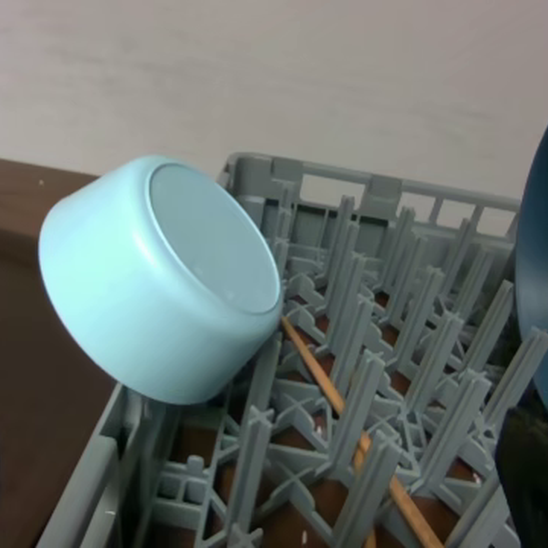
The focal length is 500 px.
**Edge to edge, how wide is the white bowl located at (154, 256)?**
approximately 4.0 in

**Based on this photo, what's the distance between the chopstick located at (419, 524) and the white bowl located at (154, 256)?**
approximately 7.0 in

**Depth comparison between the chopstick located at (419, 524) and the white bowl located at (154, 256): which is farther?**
the chopstick

